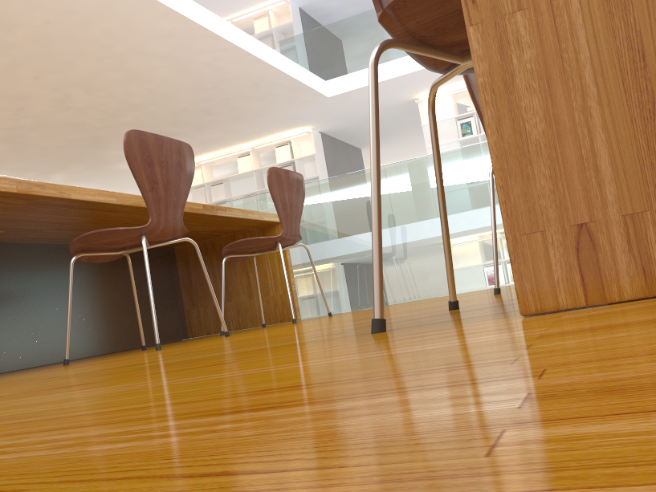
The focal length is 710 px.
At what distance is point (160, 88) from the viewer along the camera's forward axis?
8.28 metres

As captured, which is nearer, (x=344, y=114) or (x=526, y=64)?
(x=526, y=64)

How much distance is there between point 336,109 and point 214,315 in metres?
6.32

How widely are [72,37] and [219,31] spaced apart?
4.67 ft

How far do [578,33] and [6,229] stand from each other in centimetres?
264

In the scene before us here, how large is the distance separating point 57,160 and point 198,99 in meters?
2.81

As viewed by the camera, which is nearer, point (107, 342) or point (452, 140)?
point (107, 342)

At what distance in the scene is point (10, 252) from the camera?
10.1 ft

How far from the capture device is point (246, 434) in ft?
0.77

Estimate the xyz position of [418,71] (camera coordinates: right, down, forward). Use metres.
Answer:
(1.12, -2.17, 8.91)

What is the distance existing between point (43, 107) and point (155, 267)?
5201 millimetres

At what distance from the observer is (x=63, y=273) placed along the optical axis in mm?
3358

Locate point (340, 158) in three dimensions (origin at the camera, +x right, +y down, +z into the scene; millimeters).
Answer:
(207, -1427, 11677)

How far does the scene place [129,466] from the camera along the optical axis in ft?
0.69

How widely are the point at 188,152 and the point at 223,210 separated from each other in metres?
0.95

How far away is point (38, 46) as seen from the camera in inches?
271

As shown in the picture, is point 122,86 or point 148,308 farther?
point 122,86

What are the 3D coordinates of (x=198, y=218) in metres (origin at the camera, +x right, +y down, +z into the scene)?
(-0.61, -0.13, 3.35)

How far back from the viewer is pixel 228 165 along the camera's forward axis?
12.3 meters

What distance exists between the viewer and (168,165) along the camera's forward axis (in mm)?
2343

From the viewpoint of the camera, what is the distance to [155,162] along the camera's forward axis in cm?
228

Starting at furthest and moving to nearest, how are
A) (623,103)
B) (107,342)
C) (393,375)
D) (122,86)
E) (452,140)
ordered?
(452,140) → (122,86) → (107,342) → (623,103) → (393,375)

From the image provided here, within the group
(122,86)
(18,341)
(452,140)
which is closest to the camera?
(18,341)
